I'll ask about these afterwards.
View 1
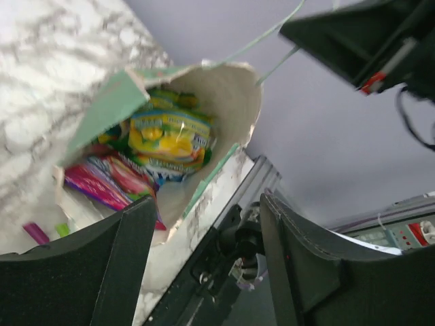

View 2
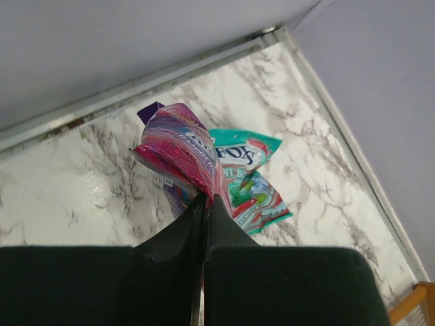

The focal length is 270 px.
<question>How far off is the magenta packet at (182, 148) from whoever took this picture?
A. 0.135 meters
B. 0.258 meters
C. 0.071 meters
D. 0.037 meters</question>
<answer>A</answer>
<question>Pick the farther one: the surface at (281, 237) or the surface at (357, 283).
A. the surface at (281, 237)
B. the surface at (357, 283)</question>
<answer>A</answer>
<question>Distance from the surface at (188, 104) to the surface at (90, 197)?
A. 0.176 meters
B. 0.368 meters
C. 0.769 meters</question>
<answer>A</answer>
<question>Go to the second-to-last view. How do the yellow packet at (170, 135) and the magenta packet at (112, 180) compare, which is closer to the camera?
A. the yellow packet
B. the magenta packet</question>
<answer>B</answer>
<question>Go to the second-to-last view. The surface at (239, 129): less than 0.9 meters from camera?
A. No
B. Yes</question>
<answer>B</answer>
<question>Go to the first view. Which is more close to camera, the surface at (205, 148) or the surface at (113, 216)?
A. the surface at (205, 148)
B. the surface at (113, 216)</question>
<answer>B</answer>
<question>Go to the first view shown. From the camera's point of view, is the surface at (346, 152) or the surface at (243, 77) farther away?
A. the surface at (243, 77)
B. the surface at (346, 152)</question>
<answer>B</answer>
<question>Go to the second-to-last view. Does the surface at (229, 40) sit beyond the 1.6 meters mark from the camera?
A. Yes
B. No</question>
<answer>B</answer>
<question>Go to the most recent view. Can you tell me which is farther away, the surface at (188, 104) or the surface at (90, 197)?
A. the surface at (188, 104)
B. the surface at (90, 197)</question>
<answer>A</answer>
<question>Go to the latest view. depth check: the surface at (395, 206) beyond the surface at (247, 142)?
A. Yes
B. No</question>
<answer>A</answer>
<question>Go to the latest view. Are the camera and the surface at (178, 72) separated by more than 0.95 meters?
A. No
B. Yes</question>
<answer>A</answer>
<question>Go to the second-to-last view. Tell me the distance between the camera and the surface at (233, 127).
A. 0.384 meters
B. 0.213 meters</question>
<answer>A</answer>
